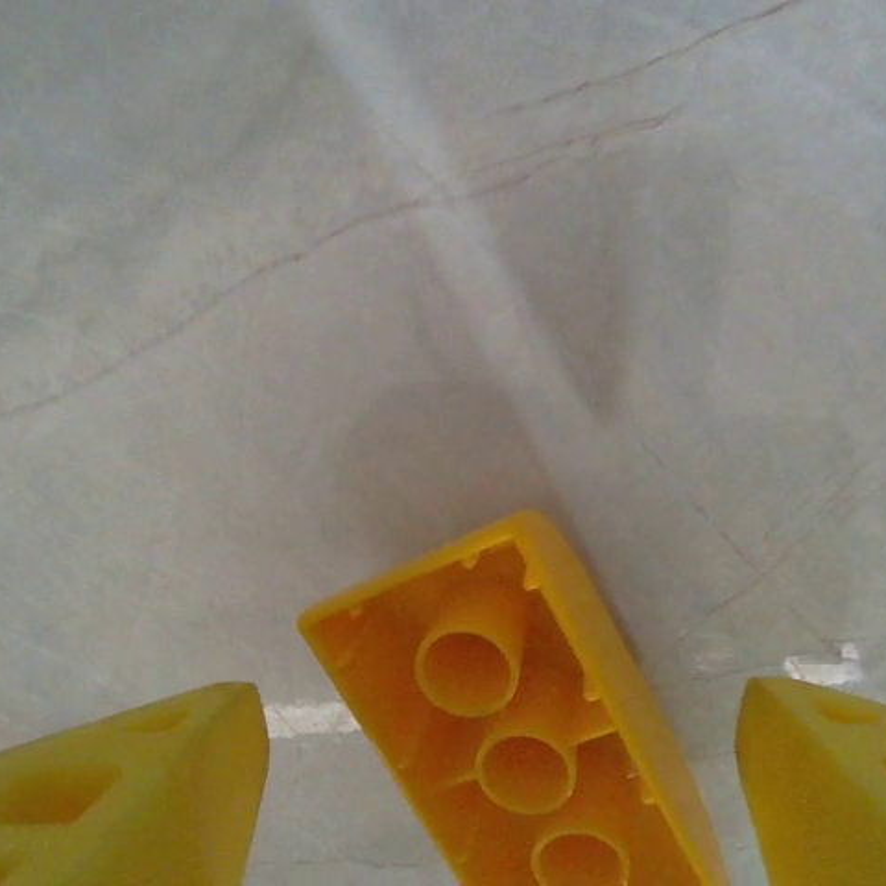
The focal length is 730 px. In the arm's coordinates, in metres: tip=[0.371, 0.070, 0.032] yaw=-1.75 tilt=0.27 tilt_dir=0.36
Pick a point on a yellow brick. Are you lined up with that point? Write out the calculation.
Yellow brick: pixel (515, 722)
Going straight down, the gripper lands at: (499, 719)
Offset right in the picture ≈ 0.002 m
Offset up in the picture ≈ 0.003 m
Picture right, in the arm's axes = (cos(yaw), sin(yaw)) = (cos(-1.75), sin(-1.75)) = (-0.178, -0.984)
Picture up, in the arm's axes = (-sin(yaw), cos(yaw)) = (0.984, -0.178)
Move = offset right × picture right + offset up × picture up = 0.002 × (-0.178, -0.984) + 0.003 × (0.984, -0.178) = (0.003, -0.003) m
Goal = tip + move = (0.371, 0.070) + (0.003, -0.003) = (0.374, 0.067) m
Length of the move = √(0.003² + (-0.003)²) = 0.004 m
Lined up (within 0.02 m)? 0.004 < 0.02, so yes
